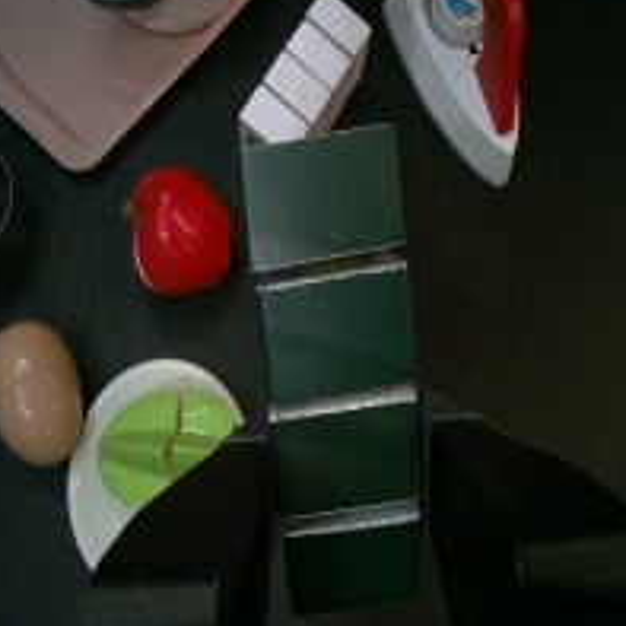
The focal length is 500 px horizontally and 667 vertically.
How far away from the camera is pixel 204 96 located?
1.286 ft

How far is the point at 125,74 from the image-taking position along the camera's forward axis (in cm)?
38.5

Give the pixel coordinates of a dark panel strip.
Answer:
(332, 262)

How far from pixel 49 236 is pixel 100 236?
3.5 cm

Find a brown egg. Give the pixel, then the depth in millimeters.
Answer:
(33, 389), 302 millimeters

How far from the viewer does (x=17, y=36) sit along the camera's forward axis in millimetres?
384

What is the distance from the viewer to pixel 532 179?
0.408 metres

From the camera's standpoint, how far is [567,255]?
395 mm

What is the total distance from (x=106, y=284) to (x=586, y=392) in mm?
362

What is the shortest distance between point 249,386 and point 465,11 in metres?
0.273

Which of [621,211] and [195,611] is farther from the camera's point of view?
[621,211]

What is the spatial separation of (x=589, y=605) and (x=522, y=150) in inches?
15.43

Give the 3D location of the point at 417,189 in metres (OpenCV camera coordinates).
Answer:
(0.084, -0.074, 0.398)

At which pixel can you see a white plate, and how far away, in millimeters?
(103,525), 321 millimeters

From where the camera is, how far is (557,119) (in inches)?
16.57

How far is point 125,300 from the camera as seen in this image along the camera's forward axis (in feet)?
1.173

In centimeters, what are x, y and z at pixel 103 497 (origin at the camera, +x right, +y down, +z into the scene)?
(-13.6, 9.0, 32.4)

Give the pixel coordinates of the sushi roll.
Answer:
(160, 443)

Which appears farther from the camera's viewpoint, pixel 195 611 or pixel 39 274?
pixel 39 274

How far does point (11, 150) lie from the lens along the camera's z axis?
1.223 ft
